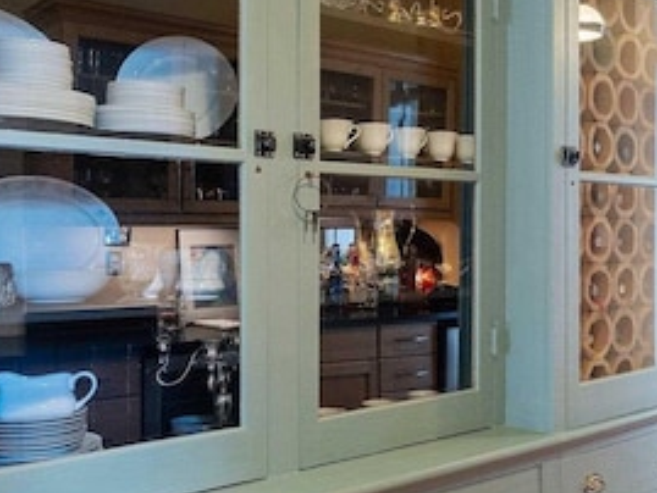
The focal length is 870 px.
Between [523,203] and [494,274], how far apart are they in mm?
197

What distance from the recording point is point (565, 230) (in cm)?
216

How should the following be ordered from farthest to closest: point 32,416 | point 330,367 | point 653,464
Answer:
point 653,464, point 330,367, point 32,416

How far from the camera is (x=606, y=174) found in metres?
2.31

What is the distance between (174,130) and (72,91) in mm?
189

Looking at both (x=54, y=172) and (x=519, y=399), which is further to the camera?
(x=519, y=399)

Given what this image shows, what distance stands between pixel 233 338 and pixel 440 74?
2.79 ft

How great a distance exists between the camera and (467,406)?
6.99ft

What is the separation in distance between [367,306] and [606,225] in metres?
0.78

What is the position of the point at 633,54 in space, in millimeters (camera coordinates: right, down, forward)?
(884, -558, 2407)

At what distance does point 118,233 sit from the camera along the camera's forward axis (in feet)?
5.66

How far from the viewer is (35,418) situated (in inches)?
62.8

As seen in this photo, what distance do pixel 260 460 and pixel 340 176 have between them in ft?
2.04

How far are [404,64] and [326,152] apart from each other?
1.15ft

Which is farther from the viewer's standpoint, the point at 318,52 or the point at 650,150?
the point at 650,150

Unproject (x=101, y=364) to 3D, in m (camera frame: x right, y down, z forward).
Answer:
(-0.41, 0.22, 1.70)

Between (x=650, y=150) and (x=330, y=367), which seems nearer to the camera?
(x=330, y=367)

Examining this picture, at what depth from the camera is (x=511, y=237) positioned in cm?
220

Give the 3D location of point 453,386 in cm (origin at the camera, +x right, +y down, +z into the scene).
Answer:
(31, 35, 213)

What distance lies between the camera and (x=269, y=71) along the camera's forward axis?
1.77 metres

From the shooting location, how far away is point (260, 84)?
1.76 metres

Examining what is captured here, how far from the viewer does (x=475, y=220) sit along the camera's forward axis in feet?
7.08

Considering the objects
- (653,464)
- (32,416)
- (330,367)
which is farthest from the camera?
(653,464)
